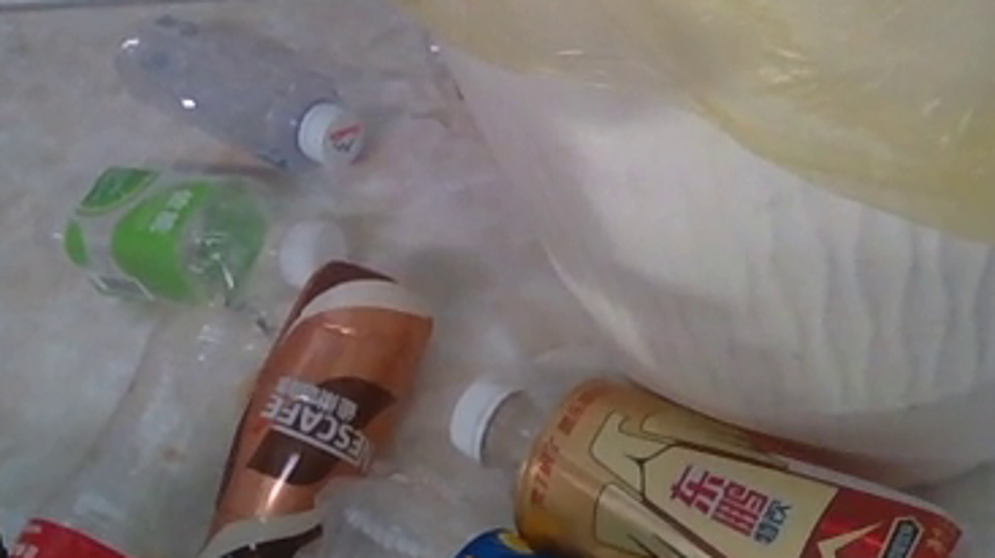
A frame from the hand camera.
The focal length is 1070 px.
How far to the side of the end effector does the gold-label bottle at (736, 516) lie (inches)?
right: 2.6in
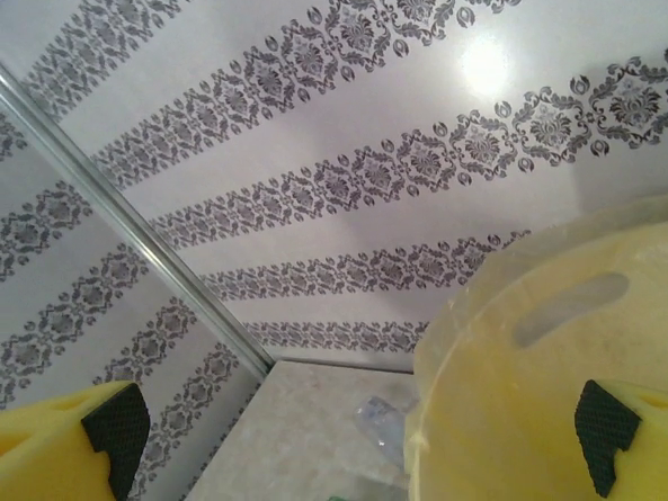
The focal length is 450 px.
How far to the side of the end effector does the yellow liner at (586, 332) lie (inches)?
right: 6.5in
